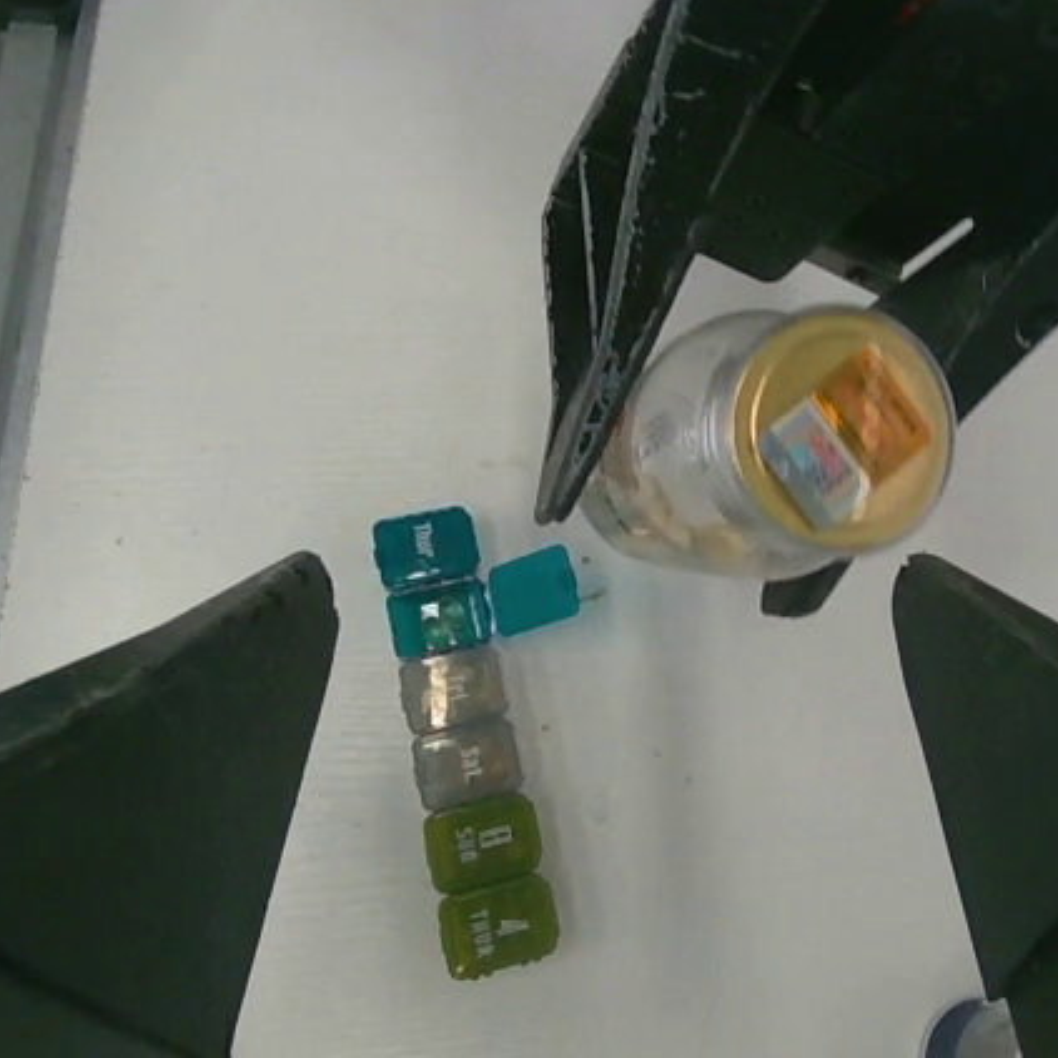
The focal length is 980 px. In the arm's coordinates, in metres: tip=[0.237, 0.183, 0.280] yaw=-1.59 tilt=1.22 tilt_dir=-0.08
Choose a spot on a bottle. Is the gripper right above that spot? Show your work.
Bottle: pixel (780, 445)
Where the gripper would land: (512, 712)
Gap right in the image ≈ 0.024 m
Gap up in the image ≈ 0.019 m
Image right, in the arm's axes = (cos(yaw), sin(yaw)) = (cos(-1.59), sin(-1.59)) = (-0.019, -1.000)
Image up, in the arm's axes = (-sin(yaw), cos(yaw)) = (1.000, -0.019)
Move = gap right * image right + gap up * image up = 0.024 * (-0.019, -1.000) + 0.019 * (1.000, -0.019) = (0.019, -0.024) m
Goal = tip + move = (0.237, 0.183) + (0.019, -0.024) = (0.256, 0.159) m
Distance to move = sqrt(0.019^2 + (-0.024)^2) = 0.031 m
Lined up (within 0.02 m)? 0.031 >= 0.02, so no
